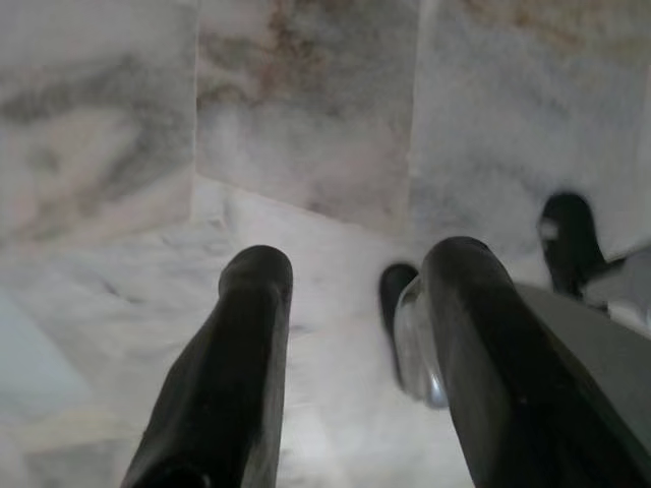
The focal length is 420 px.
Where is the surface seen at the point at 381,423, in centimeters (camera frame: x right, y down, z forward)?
(8.5, 28.0, 65.0)

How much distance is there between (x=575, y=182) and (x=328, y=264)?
37.1 cm

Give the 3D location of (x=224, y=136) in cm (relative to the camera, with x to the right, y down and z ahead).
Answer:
(-14.7, -15.4, 59.1)

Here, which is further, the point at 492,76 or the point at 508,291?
the point at 492,76

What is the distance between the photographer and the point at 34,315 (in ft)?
2.138

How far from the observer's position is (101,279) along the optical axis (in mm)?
634

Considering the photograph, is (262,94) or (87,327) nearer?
(262,94)

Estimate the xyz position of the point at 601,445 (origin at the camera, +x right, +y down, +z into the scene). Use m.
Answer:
(0.040, 0.030, 0.061)

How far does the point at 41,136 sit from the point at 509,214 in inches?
27.16

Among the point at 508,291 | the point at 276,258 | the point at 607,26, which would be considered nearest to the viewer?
the point at 508,291

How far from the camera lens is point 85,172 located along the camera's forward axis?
60.5cm

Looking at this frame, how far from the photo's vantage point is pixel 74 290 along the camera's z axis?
640 millimetres

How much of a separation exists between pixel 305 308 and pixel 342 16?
0.418 m

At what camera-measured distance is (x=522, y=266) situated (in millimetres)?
606

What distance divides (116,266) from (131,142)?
188 millimetres

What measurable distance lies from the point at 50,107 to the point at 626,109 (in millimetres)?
812

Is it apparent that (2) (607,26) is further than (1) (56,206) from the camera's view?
No

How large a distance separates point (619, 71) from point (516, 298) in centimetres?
65.1

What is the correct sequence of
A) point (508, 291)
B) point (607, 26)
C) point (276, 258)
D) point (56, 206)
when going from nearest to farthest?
point (508, 291) < point (276, 258) < point (607, 26) < point (56, 206)

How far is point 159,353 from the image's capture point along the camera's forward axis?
2.124 feet

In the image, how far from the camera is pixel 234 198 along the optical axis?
60.9 centimetres

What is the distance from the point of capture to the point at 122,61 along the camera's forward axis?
58.7cm

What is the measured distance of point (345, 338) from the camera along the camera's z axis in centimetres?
63.2
